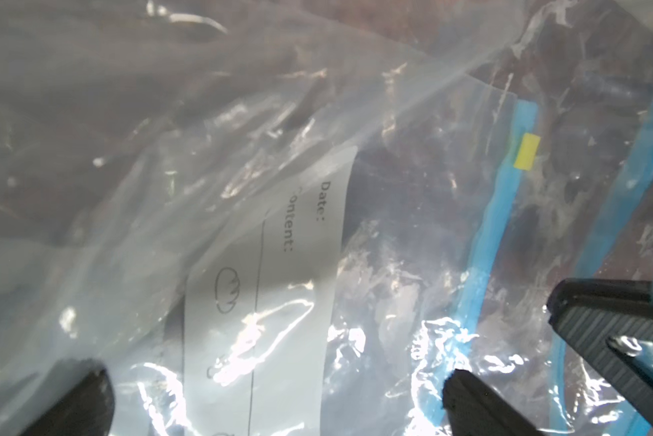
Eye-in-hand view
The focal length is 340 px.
Operator: Need to align with the bag at 241,150: what's my horizontal and vertical correction?
Robot: 1.1 cm left; 5.6 cm up
Operator: How far is the white printed label at 258,306 displaced vertically from the end effector's aim, in the end effector frame?
Robot: 0.7 cm up
Operator: how far do I still have to push forward to be even with the bag at 241,150
Robot: 3.0 cm
